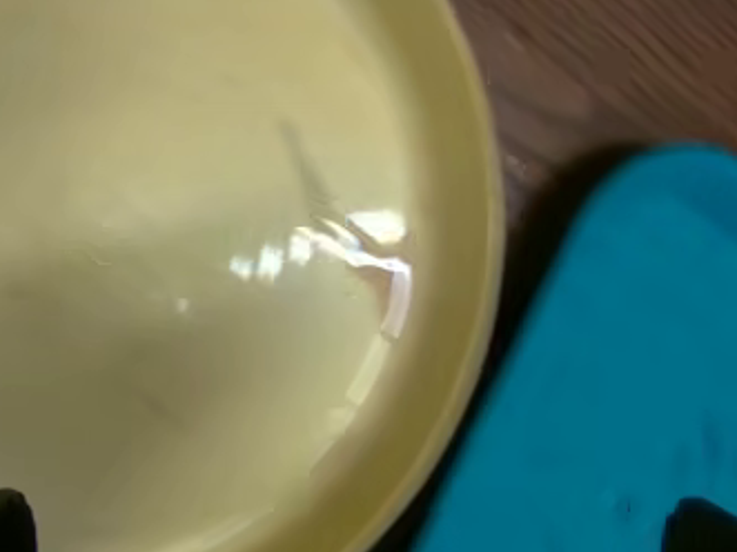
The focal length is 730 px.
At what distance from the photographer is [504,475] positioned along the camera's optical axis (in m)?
0.219

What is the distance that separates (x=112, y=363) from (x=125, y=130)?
55 millimetres

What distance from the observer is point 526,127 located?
0.211m

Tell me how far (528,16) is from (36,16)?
13.1cm

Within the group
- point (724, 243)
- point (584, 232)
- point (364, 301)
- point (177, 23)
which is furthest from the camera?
point (724, 243)

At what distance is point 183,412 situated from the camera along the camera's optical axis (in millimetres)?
180

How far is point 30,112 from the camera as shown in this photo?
0.517ft

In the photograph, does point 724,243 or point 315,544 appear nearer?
point 315,544

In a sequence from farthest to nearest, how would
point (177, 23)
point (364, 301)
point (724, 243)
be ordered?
point (724, 243), point (364, 301), point (177, 23)

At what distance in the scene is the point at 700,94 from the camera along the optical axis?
237 mm

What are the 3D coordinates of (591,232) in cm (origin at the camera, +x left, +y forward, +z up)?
(-6.6, 21.7, 1.3)

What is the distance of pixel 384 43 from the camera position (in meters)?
0.180

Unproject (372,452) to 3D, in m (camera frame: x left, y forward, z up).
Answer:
(-0.001, 0.185, -0.045)

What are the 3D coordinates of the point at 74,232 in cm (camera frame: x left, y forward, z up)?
(6.7, 16.4, 1.0)

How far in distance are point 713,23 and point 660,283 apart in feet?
0.284

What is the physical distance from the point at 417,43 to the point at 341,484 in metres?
0.111

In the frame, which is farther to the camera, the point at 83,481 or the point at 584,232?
the point at 584,232

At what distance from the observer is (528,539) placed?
0.225 metres

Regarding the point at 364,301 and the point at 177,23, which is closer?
the point at 177,23

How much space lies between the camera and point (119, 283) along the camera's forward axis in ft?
0.557

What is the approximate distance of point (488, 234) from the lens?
0.177 meters

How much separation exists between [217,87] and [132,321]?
0.059 meters

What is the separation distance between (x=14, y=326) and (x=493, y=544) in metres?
0.149
